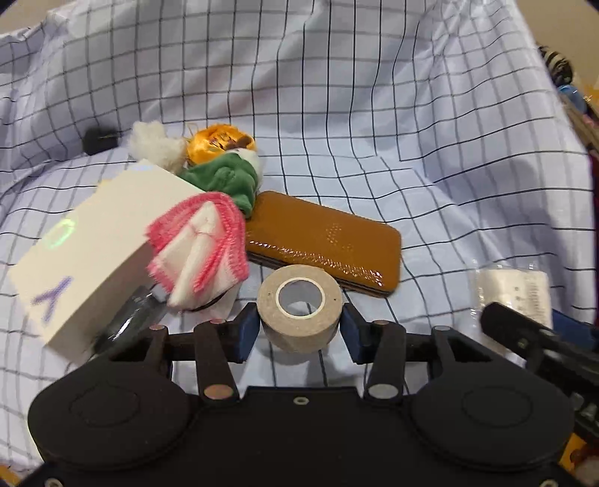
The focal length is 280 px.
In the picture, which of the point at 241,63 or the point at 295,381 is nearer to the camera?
the point at 295,381

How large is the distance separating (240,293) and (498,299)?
0.634ft

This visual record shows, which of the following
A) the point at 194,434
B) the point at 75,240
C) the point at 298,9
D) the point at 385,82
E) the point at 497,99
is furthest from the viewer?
the point at 385,82

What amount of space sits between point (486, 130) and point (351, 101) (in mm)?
194

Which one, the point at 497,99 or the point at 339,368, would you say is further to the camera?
the point at 497,99

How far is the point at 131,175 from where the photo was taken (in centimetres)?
22.5

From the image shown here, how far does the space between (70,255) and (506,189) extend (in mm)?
432

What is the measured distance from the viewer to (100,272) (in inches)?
6.35

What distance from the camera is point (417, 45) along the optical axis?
0.309m

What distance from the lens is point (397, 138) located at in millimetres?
380

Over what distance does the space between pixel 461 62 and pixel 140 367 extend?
48.3cm

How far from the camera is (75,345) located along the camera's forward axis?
145 mm

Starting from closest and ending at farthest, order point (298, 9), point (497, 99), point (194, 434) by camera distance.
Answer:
point (194, 434)
point (497, 99)
point (298, 9)

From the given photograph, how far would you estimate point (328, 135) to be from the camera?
15.42 inches

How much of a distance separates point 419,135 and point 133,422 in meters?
0.436

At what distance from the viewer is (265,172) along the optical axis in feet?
1.105

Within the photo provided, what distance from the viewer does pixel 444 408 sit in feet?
0.160

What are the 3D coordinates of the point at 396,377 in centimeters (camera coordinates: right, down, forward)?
(2.5, 3.6, 6.5)

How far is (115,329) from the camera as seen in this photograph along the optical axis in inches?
6.57

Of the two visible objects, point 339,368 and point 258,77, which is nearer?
point 339,368

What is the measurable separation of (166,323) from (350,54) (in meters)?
0.387

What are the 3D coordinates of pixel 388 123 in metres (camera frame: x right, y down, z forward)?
(0.128, -0.178, 0.374)

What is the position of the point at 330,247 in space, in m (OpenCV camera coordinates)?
(0.025, 0.003, 0.250)
